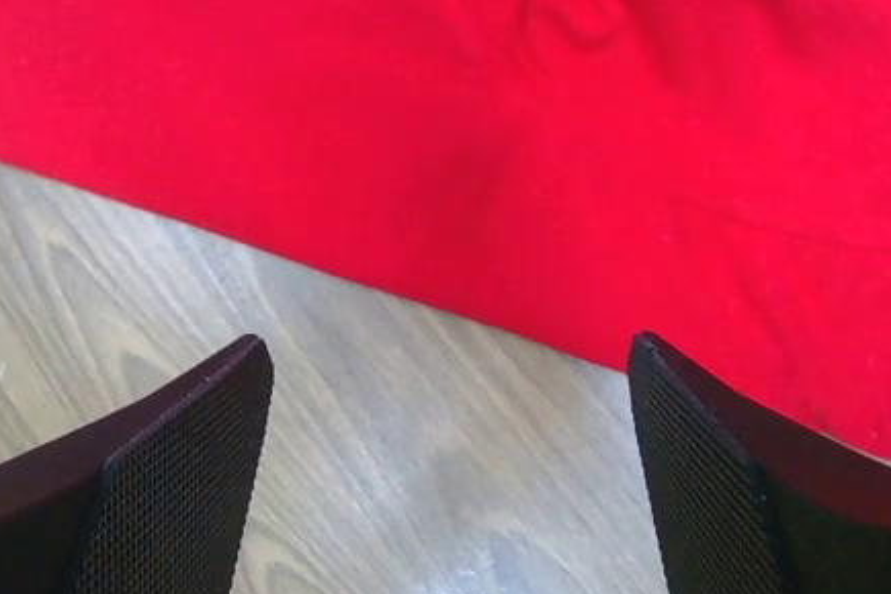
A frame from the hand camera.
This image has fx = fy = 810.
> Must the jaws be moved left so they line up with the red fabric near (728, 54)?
no
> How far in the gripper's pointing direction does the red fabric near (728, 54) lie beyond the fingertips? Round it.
approximately 0.13 m
